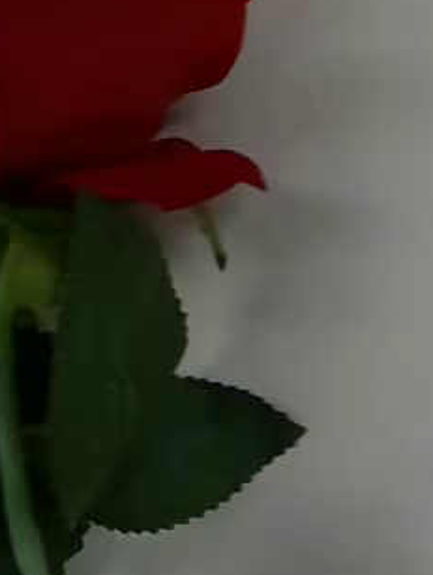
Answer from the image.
Measured from the camera, the spot at pixel 212,373 is 167 mm away.
Measured from the camera, the farther of the spot at pixel 336,236 and the spot at pixel 68,564 is the spot at pixel 68,564.
The range from the camera to the spot at pixel 312,534 is 172 mm.
The distance from the camera to the spot at pixel 300,231 is 155 mm.
In this image, the depth of the spot at pixel 244,566 is roughly 177 mm.
The spot at pixel 212,373 lies at a distance from the spot at pixel 68,564 of about 62 mm.
